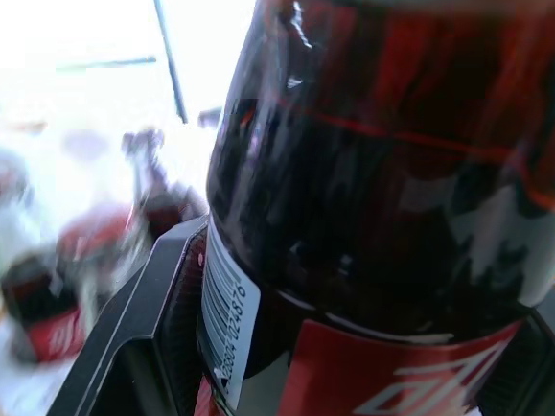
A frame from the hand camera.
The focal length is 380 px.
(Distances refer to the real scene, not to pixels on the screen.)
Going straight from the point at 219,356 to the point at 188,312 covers 0.9 cm.
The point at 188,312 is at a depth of 6.4 cm.
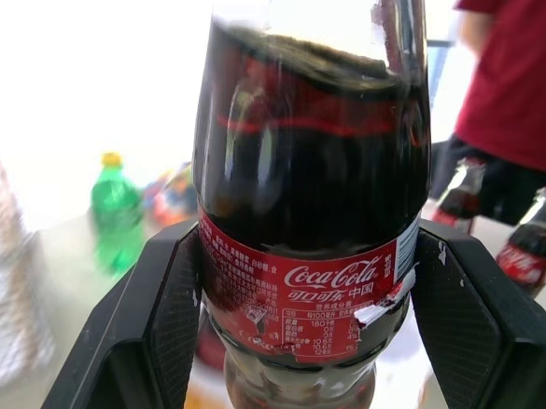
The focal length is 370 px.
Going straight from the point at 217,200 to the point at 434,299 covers 5.0 cm.
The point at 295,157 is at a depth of 6.3 cm.
